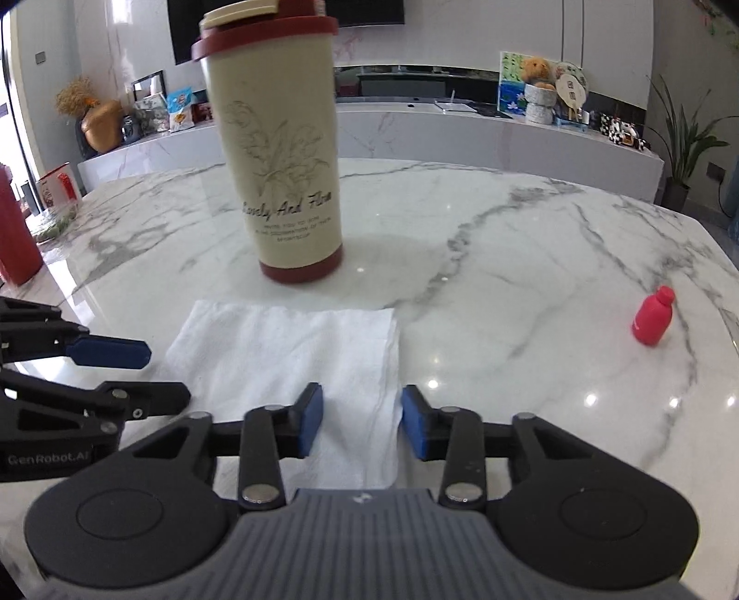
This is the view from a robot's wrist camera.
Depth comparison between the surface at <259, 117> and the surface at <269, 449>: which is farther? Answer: surface at <259, 117>
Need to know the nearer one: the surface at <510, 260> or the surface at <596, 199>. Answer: surface at <510, 260>
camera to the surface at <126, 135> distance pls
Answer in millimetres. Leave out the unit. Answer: 1623
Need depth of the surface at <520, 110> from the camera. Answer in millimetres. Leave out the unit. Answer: 1249
